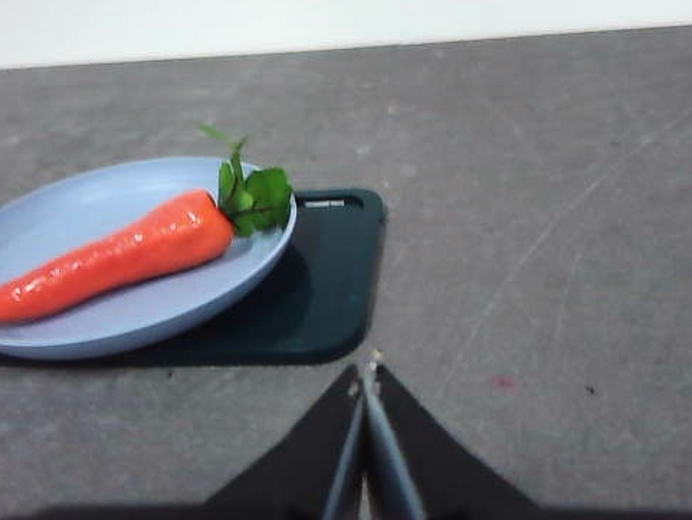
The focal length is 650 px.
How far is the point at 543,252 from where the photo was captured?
367mm

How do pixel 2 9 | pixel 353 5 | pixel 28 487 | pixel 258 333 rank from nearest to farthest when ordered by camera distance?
pixel 28 487 < pixel 258 333 < pixel 353 5 < pixel 2 9

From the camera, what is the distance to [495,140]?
49.7 cm

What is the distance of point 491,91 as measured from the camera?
1.911ft

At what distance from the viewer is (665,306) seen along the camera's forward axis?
0.318 m

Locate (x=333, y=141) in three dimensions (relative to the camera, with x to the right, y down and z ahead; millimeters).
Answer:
(-11, -96, 529)

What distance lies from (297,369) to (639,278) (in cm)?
18.5

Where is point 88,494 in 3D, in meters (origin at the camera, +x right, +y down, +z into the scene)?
(-0.104, 0.095, 0.267)

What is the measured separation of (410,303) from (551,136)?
0.744 ft

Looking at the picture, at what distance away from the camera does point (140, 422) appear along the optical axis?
0.970 ft

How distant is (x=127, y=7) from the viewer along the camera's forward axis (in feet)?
2.462

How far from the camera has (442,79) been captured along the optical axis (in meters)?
0.621

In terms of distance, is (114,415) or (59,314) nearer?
(114,415)

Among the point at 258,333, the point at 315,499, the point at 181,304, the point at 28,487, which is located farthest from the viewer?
the point at 181,304

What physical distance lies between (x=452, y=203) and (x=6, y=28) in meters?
0.636

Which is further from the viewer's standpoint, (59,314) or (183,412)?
(59,314)

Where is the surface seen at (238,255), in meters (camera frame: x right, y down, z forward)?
(-0.064, -0.003, 0.387)

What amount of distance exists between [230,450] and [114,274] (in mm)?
128

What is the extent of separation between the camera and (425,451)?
0.304ft

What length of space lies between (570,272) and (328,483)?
0.293 metres

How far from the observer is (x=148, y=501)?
260 mm

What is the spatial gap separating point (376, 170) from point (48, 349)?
0.260 metres

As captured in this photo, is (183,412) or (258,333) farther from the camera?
(258,333)
